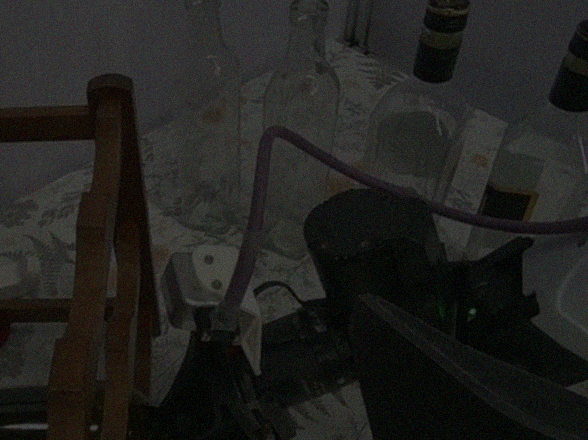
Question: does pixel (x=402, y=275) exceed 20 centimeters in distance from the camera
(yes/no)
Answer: Yes

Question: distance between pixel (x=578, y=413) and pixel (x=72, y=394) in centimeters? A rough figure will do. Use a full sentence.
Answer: The segment joining pixel (x=578, y=413) and pixel (x=72, y=394) has a length of 21 centimeters.

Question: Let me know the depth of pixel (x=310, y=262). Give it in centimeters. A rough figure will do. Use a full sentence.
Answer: From the lens, pixel (x=310, y=262) is about 66 centimeters away.

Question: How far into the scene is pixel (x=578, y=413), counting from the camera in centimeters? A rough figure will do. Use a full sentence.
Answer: The picture puts pixel (x=578, y=413) at a depth of 9 centimeters.

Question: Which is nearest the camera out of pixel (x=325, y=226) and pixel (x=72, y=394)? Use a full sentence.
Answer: Out of pixel (x=325, y=226) and pixel (x=72, y=394), closest to the camera is pixel (x=72, y=394).

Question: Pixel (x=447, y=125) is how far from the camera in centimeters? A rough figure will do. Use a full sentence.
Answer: In this image, the depth of pixel (x=447, y=125) is roughly 51 centimeters.

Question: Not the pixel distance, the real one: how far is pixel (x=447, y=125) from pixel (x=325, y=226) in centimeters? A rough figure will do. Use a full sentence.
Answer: The vector from pixel (x=447, y=125) to pixel (x=325, y=226) has a length of 18 centimeters.

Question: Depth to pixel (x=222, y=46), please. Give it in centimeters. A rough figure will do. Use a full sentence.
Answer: The camera depth at pixel (x=222, y=46) is 56 centimeters.

